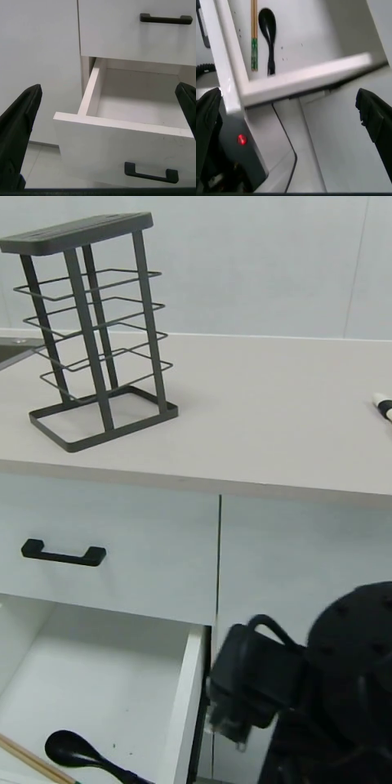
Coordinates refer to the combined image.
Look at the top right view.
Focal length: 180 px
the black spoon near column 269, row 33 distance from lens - 0.38 meters.
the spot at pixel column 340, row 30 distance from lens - 0.42 meters.
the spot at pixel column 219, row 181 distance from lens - 0.48 meters.
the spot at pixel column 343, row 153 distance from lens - 0.41 meters.
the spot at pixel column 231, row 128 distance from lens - 0.48 meters.
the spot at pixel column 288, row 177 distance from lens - 0.49 meters.
